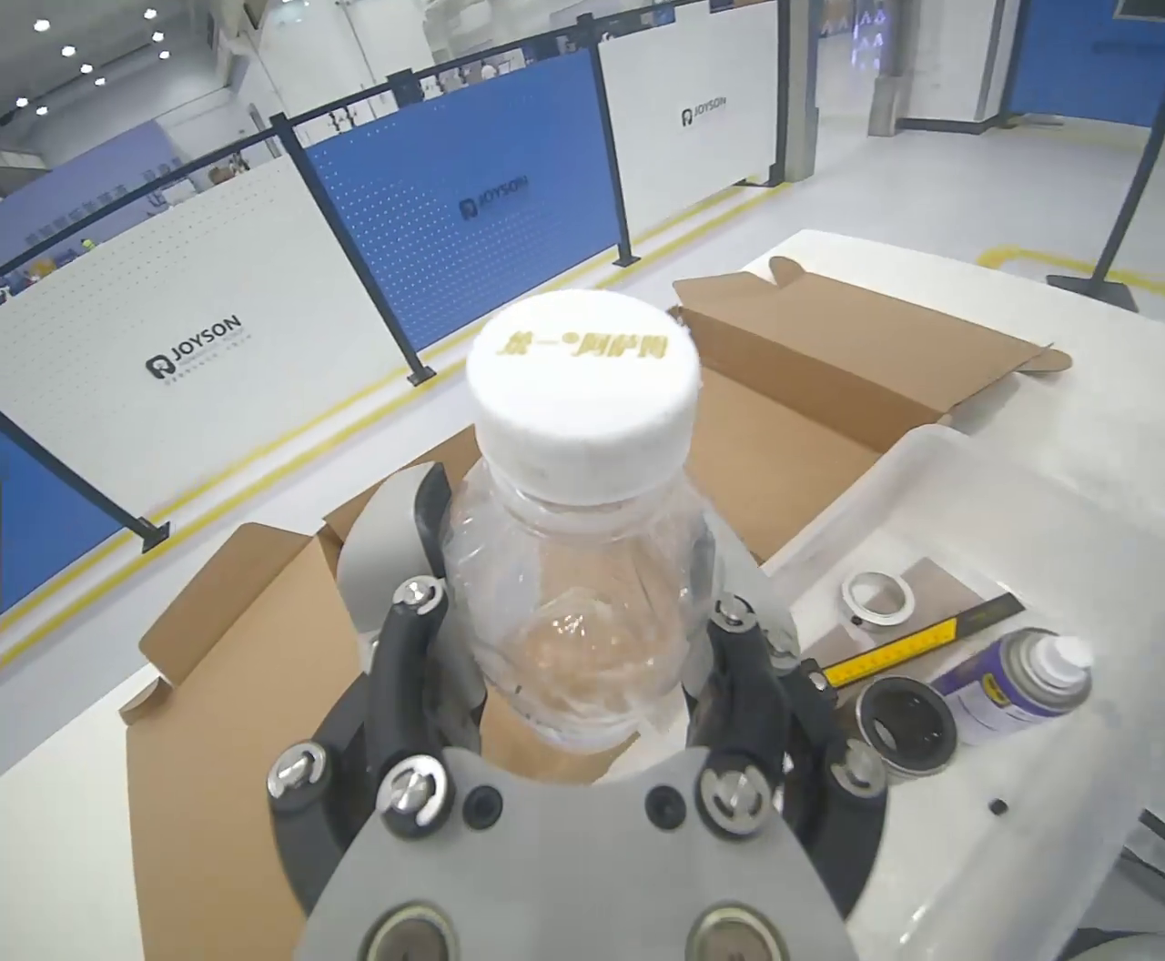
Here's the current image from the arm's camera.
Q: Is the white cap @ column 584, row 385 too wide for fingers limited to a 0.6 inches opening? Return a boolean.
A: true
Q: Toward which side of the image, left or right, must the spray can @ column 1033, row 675 move to be horizontally centred?
A: left
Q: Is the translucent plastic bin @ column 968, row 882 sitting left or right of the white cap @ column 584, row 385 in the photo?
A: right
Q: Toward the translucent plastic bin @ column 968, row 882 in the image: is the white cap @ column 584, row 385 moved up or down?
A: down
Q: The white cap @ column 584, row 385 stays put; to reach it, must the spray can move farther from the camera or closer to it?
A: closer
